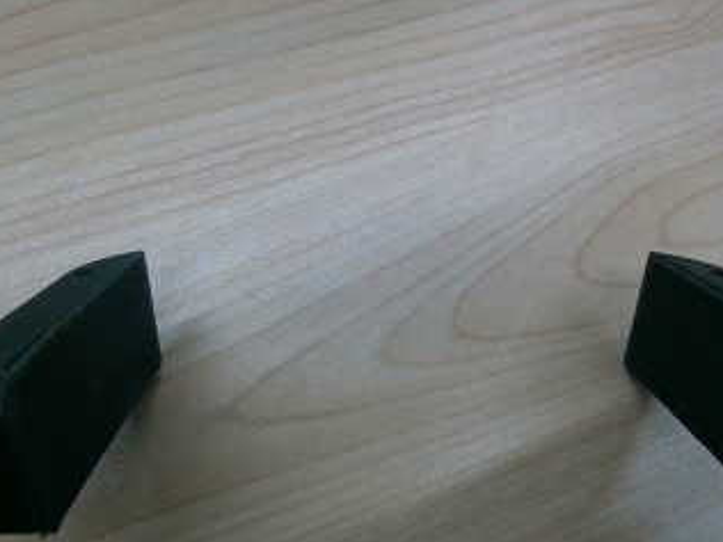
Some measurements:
In terms of depth, which comes first from the camera: the surface at x=719, y=88 or the surface at x=289, y=415?
=> surface at x=289, y=415
Work out how far the surface at x=486, y=122 is from the camera's viewpoint. In cm, please. Number only.
=> 13.4
The surface at x=168, y=28 from the surface at x=76, y=131, distance? In cm, please. Number only.
=> 4.2
